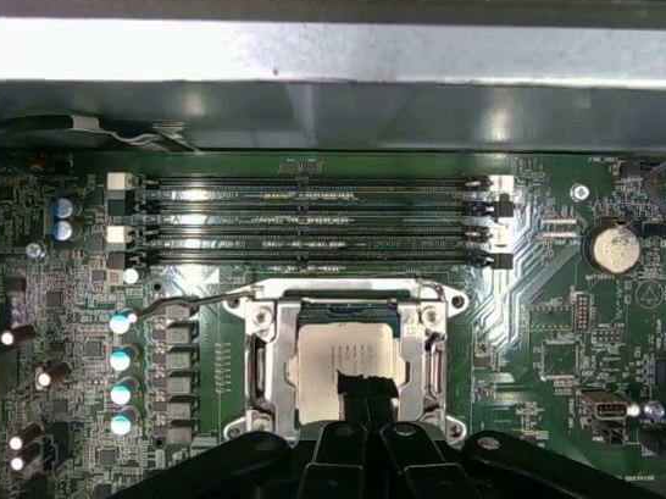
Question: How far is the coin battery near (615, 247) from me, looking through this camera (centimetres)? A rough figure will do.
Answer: around 20 centimetres

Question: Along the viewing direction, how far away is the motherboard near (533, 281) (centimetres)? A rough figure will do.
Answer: around 21 centimetres

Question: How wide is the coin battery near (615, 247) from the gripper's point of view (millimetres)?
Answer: around 24 millimetres

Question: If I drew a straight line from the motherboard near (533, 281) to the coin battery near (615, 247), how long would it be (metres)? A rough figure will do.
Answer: around 0.04 metres

